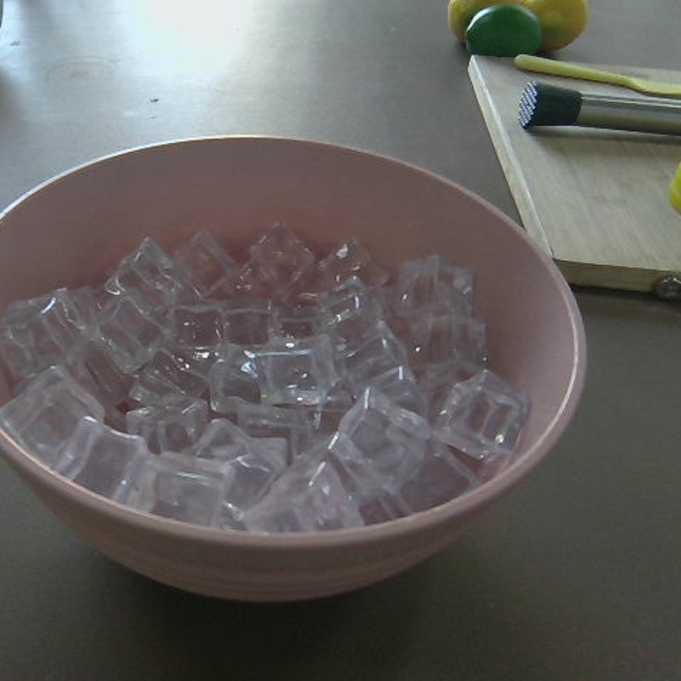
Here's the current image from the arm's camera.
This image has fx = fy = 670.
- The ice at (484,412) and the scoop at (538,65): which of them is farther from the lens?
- The scoop.
